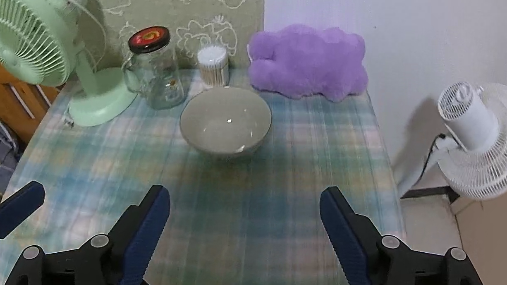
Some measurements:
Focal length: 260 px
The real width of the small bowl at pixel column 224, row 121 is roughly 12.5 centimeters.
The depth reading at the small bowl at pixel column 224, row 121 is 38.8 centimeters.
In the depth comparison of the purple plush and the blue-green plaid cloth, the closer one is the blue-green plaid cloth.
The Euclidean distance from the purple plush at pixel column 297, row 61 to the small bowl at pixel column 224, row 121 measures 16.2 centimeters.
